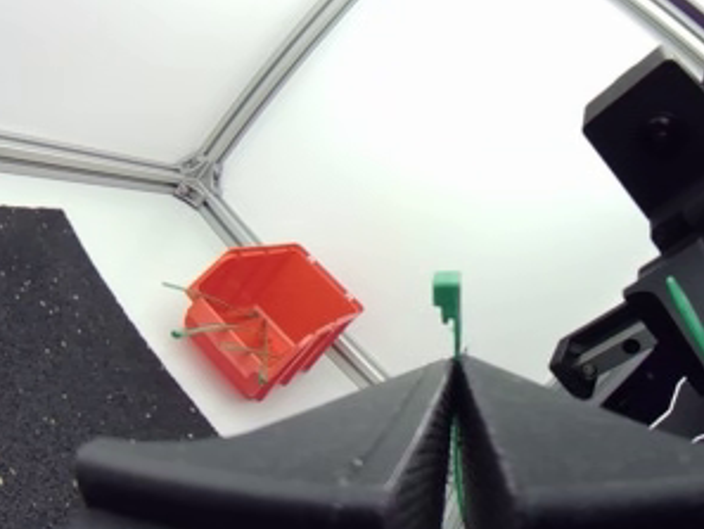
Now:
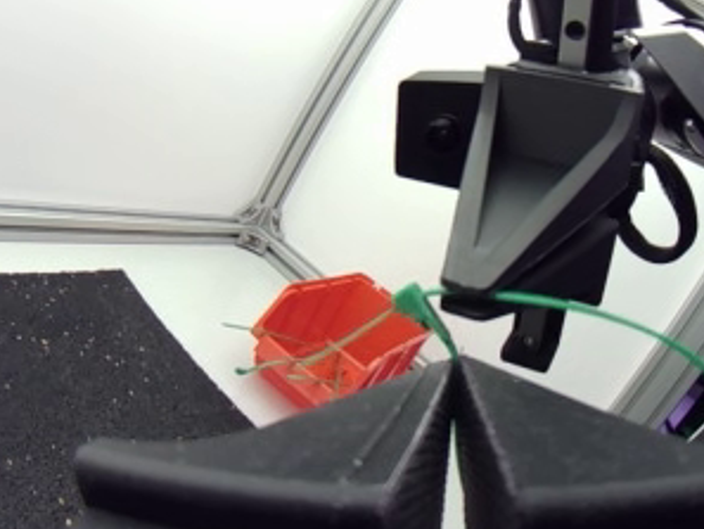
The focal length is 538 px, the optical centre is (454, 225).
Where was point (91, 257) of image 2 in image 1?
[30, 192]
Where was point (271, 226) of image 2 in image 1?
[210, 180]
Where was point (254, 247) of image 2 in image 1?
[191, 200]
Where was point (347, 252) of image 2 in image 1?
[282, 218]
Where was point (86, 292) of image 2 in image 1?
[25, 231]
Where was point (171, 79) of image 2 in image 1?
[140, 18]
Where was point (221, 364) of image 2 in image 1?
[156, 324]
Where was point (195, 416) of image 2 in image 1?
[125, 373]
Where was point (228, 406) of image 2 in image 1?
[157, 366]
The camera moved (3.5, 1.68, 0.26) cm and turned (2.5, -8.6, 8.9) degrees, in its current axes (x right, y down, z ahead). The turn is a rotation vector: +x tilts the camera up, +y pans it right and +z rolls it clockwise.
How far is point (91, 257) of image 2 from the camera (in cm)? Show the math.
In image 1: (30, 192)
Lens distortion: too large to triangulate
Depth by eye ≈ 60.1 cm
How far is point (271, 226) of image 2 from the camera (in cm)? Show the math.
In image 1: (210, 180)
Lens distortion: too large to triangulate
Depth by eye ≈ 95.8 cm
